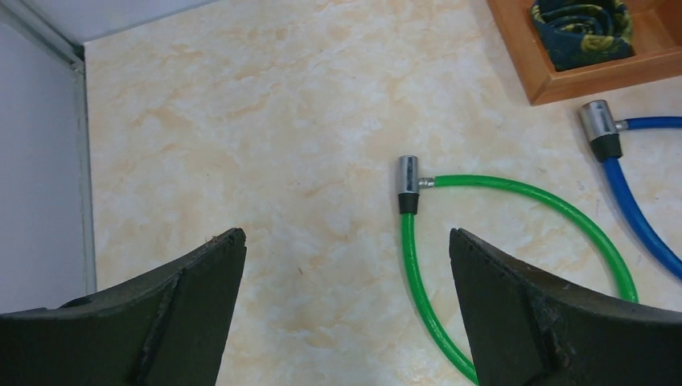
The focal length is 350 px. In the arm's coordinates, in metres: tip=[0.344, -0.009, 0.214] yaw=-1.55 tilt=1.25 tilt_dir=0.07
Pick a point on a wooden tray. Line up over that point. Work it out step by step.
Wooden tray: pixel (655, 64)
Where the gripper would land: (374, 289)
Gap right in the image: about 0.283 m
Gap up in the image: about 0.207 m
Image right, in the arm's axes = (cos(yaw), sin(yaw)) = (cos(-1.55), sin(-1.55)) = (0.021, -1.000)
Image up, in the arm's axes = (-sin(yaw), cos(yaw)) = (1.000, 0.021)
Move = gap right * image right + gap up * image up = 0.283 * (0.021, -1.000) + 0.207 * (1.000, 0.021) = (0.213, -0.279) m
Target = tip + move = (0.344, -0.009) + (0.213, -0.279) = (0.557, -0.288) m
Distance to move = sqrt(0.213^2 + (-0.279)^2) = 0.351 m
Lined up before the move (within 0.02 m)? 0.351 >= 0.02, so no
